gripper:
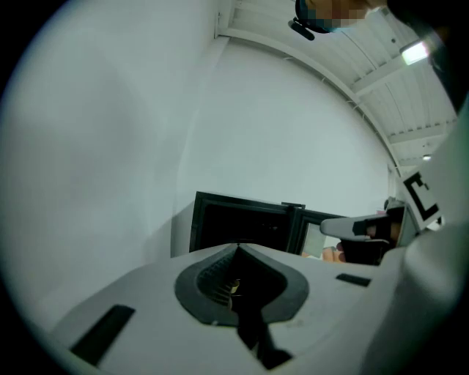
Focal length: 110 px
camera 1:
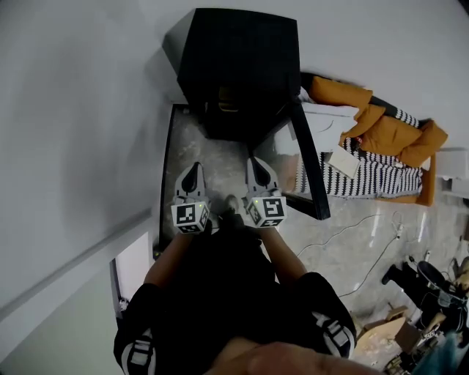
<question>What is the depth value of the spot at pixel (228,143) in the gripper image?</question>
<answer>681 mm.</answer>
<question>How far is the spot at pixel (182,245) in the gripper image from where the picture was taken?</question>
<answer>637 mm.</answer>
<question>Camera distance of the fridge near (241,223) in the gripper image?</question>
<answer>418 mm.</answer>
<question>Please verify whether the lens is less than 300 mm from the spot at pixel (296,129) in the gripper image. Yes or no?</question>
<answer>No.</answer>
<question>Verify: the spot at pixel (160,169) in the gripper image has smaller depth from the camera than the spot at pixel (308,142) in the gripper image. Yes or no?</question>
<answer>Yes.</answer>
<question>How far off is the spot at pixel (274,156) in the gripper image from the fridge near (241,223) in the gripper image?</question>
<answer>548 mm.</answer>
